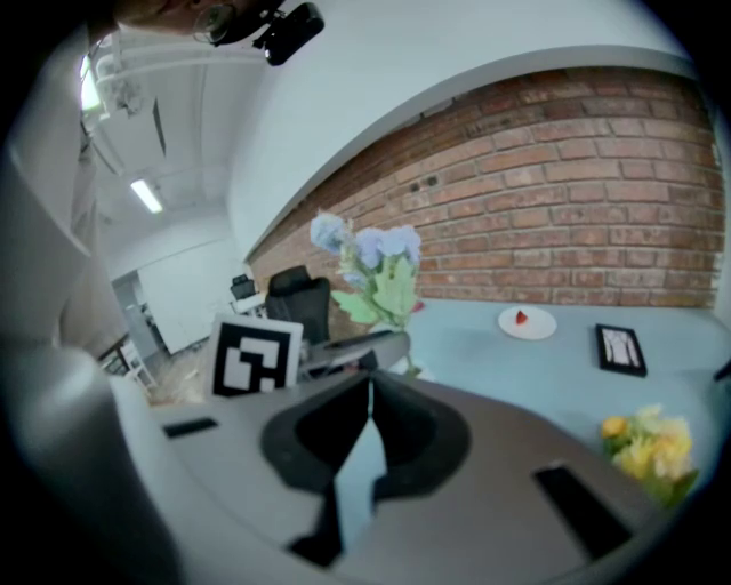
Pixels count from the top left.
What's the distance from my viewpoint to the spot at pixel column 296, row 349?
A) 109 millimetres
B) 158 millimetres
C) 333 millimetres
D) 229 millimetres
A
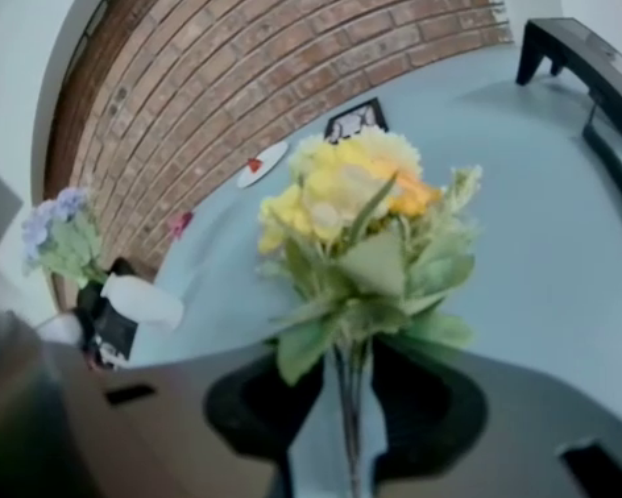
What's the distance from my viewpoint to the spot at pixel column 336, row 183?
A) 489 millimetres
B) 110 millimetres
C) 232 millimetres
B
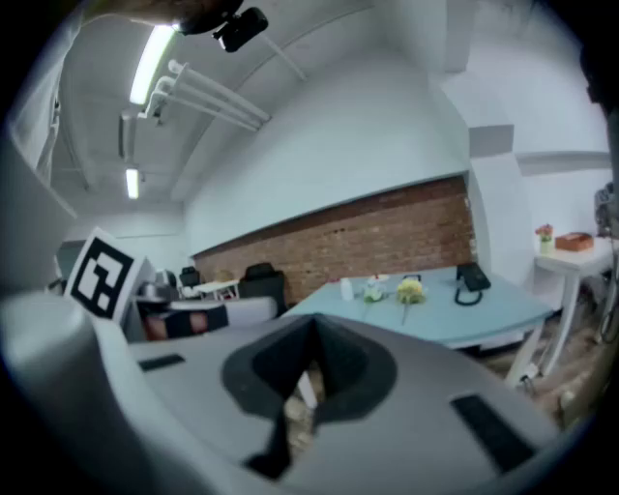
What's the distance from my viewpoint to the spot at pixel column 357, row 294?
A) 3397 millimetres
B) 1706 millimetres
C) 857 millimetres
C
